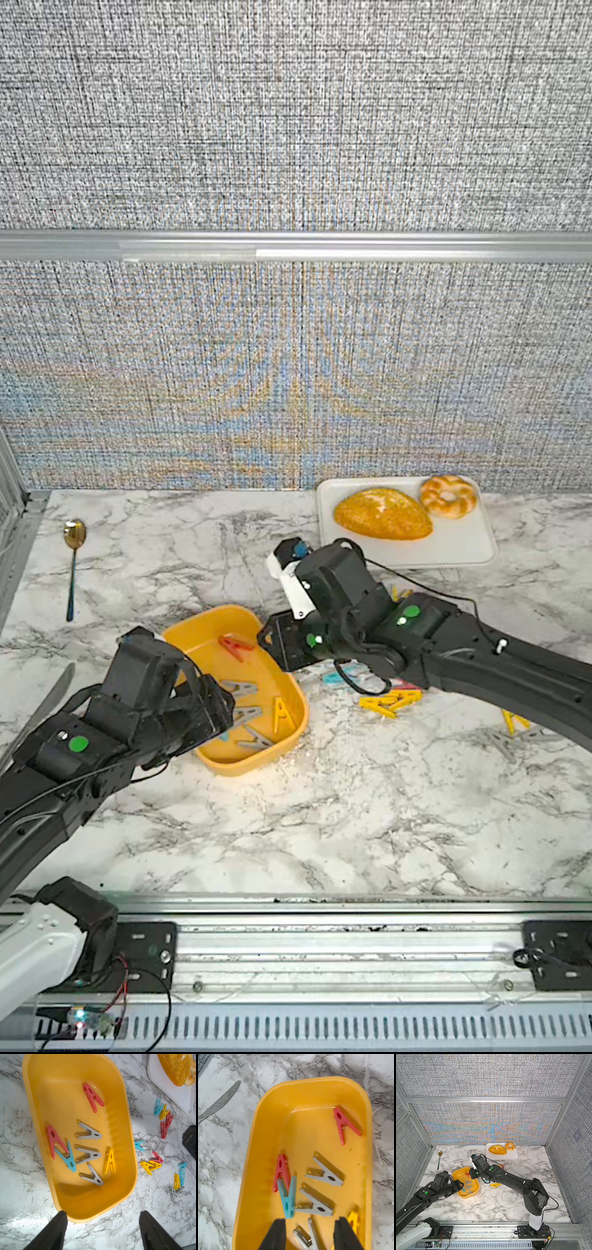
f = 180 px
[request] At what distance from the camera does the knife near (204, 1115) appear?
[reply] It's roughly 40.6 centimeters from the lens.
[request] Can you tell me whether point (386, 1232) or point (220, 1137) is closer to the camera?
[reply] Point (386, 1232), I think.
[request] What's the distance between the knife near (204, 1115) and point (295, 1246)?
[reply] About 31.4 centimeters, straight-line.
